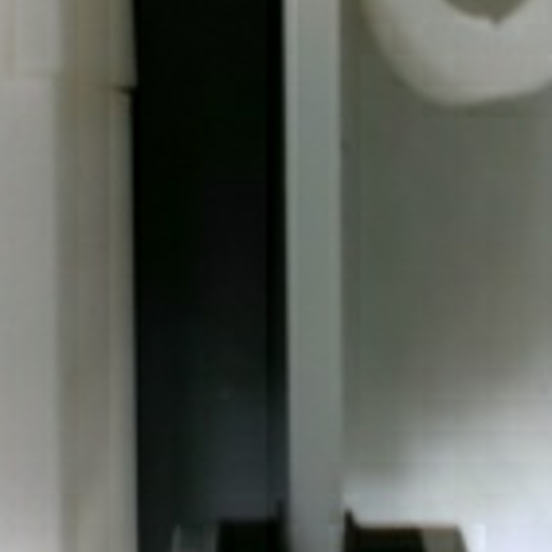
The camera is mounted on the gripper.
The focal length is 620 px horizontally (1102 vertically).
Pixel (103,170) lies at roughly 10 centimetres from the camera.
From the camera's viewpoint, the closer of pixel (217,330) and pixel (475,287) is pixel (475,287).
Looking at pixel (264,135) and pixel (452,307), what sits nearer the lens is pixel (452,307).
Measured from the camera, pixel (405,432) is 8 centimetres away.
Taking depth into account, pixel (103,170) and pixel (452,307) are 5 centimetres apart.
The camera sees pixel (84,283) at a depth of 9 centimetres.
